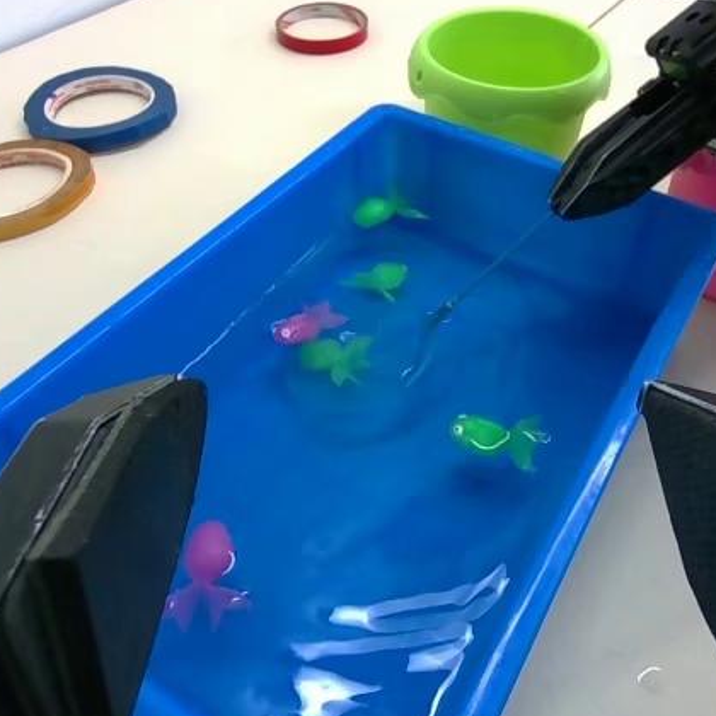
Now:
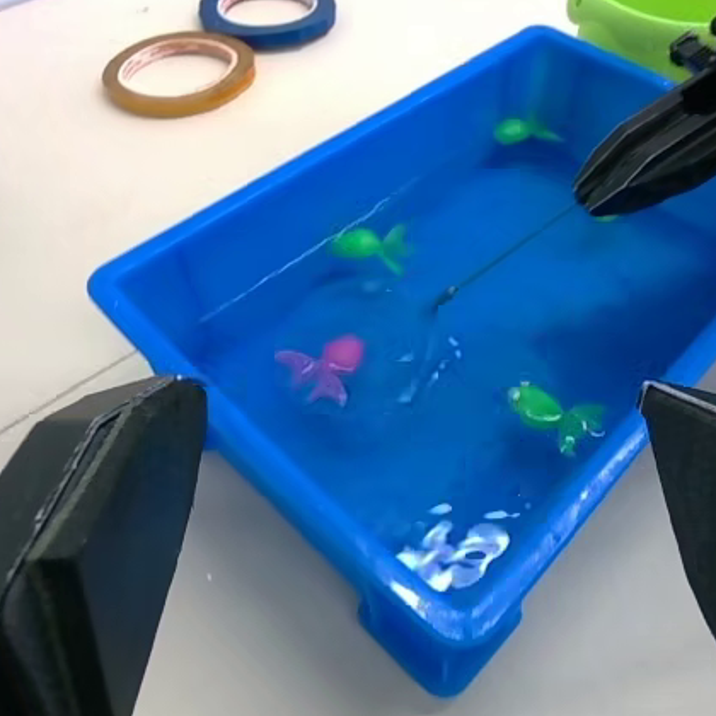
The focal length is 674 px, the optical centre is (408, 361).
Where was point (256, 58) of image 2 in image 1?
[93, 163]
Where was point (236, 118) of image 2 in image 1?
[76, 231]
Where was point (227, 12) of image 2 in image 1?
[56, 115]
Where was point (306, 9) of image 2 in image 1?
[143, 102]
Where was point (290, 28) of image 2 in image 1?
[128, 125]
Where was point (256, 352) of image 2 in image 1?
hidden
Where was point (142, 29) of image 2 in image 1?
out of view
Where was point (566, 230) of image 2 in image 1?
[446, 311]
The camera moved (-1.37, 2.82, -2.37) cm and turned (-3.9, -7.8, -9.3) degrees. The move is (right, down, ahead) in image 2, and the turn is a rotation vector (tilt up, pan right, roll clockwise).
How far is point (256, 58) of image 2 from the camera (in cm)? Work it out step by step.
In image 1: (93, 163)
Lens distortion: small
Corrected for the turn = (93, 163) rotated by (3.9, 7.8, 9.3) degrees = (230, 83)
Shift in x = 230 - 256 = -26 px
Pixels from centre = 230 - 408 = -178 px
Depth = (focal length * move right - pixels from centre * move ahead) / shift = (674 * (-1.37) - (-178) * (-2.37)) / (-26) = (-923.38 - 421.86) / (-26) = -1345.24 / (-26) = 51.7 cm
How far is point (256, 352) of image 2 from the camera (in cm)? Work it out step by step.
In image 1: hidden, so can't triangulate
Depth by eye ≈ 30.1 cm
